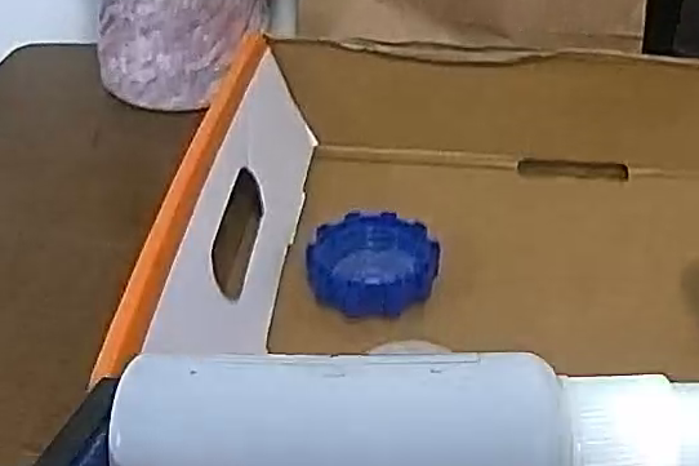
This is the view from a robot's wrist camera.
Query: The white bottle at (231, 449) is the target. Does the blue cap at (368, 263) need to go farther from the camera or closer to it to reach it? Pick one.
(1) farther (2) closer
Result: (2)
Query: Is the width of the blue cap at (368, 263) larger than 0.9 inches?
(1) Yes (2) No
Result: (1)
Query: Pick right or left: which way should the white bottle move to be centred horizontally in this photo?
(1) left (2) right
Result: (2)
